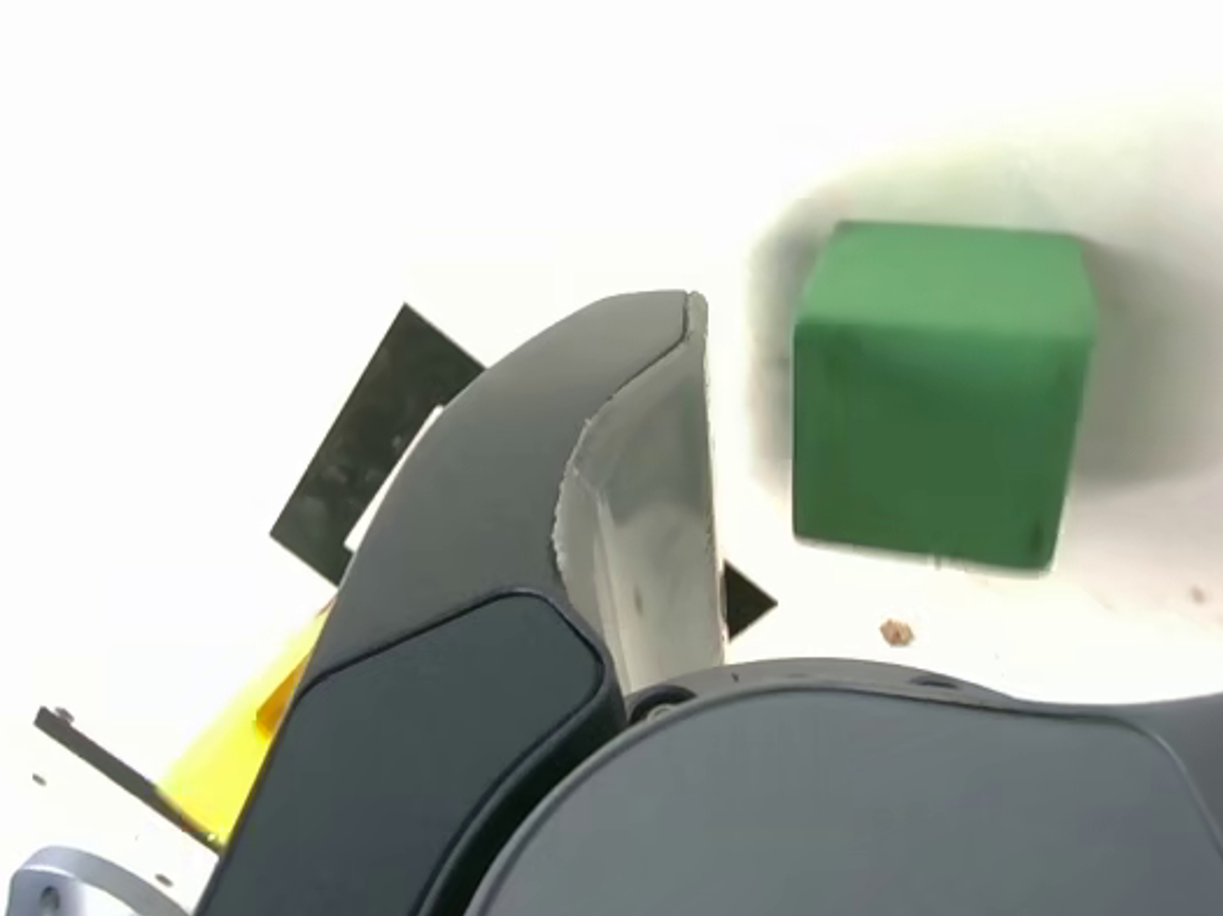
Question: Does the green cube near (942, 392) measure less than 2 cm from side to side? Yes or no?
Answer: No.

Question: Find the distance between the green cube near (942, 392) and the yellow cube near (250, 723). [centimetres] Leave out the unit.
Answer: 12.2

